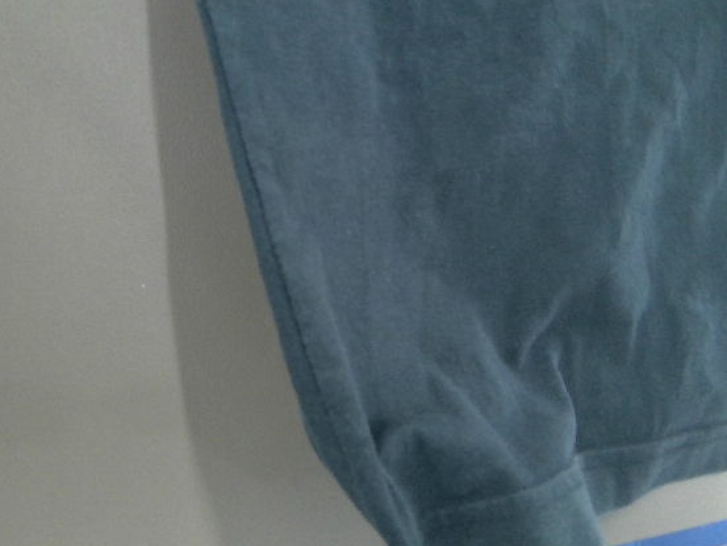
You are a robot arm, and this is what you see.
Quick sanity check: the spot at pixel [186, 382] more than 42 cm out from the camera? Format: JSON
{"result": false}
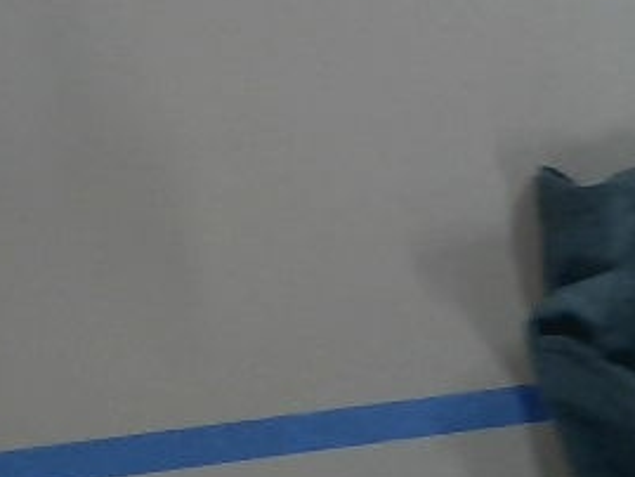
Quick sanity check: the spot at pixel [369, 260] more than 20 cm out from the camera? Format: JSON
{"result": true}
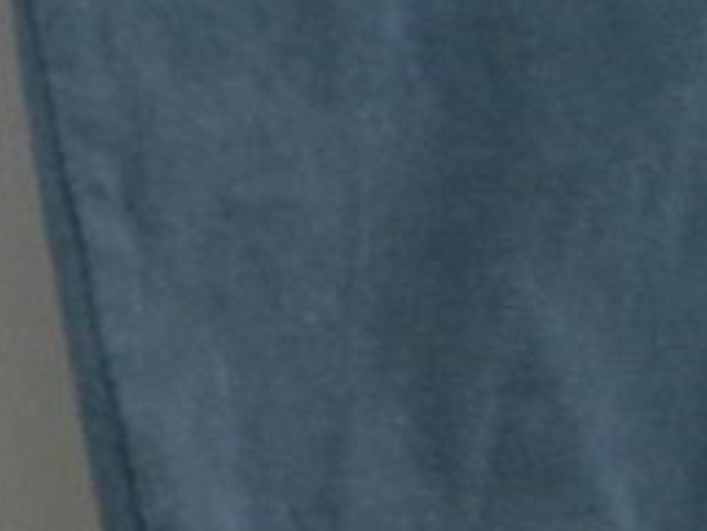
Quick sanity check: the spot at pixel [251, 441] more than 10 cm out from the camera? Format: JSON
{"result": true}
